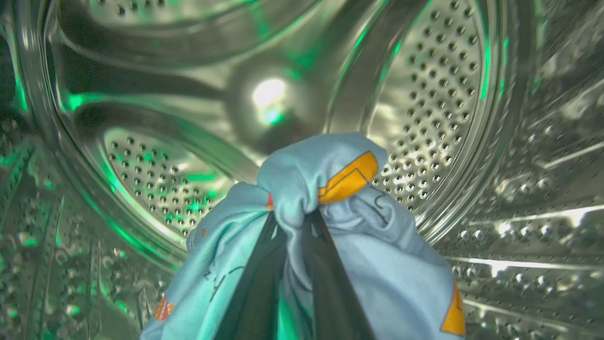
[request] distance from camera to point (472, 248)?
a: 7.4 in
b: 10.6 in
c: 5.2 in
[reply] b
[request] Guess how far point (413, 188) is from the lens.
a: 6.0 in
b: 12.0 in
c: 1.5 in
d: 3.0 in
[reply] b
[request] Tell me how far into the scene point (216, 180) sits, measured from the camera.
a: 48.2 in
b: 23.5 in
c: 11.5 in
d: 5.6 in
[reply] c
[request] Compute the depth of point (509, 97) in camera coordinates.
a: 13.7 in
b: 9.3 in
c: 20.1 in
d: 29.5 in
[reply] b
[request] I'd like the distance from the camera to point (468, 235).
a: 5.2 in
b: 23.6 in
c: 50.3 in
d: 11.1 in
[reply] d
